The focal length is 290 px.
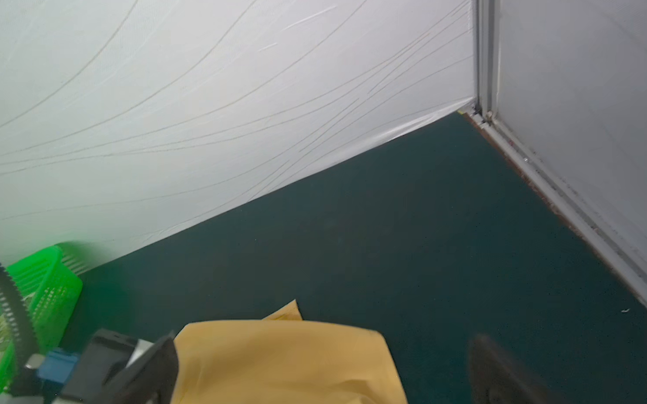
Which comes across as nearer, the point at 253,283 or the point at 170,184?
the point at 253,283

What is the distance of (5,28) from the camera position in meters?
0.379

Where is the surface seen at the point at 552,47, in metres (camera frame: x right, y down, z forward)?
(0.283, -0.180, 0.358)

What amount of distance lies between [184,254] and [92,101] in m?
0.314

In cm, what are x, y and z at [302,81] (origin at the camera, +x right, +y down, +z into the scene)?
(-3.6, -19.8, 50.2)

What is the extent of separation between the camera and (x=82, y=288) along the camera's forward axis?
0.664 m

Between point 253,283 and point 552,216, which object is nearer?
point 552,216

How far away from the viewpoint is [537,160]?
17.81 inches

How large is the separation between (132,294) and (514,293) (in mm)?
676

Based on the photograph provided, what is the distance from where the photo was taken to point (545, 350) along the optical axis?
12.87 inches

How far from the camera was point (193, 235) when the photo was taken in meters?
0.652

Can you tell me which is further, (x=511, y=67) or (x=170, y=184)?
(x=170, y=184)

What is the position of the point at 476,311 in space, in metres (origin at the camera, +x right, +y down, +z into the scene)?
(0.188, 0.126, 0.371)

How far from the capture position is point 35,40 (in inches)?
15.50

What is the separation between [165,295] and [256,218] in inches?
8.61

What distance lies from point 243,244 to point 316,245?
16.0 centimetres

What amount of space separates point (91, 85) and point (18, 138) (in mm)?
168

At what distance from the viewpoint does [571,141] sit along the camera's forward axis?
380 millimetres

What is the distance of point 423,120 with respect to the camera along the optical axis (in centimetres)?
59.3

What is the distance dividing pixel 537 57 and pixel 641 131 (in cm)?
15.9

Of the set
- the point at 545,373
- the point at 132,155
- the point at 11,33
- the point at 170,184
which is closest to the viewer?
the point at 545,373

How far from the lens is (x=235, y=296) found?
1.682 ft

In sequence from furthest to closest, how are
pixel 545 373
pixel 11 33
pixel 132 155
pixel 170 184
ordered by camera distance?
pixel 170 184, pixel 132 155, pixel 11 33, pixel 545 373
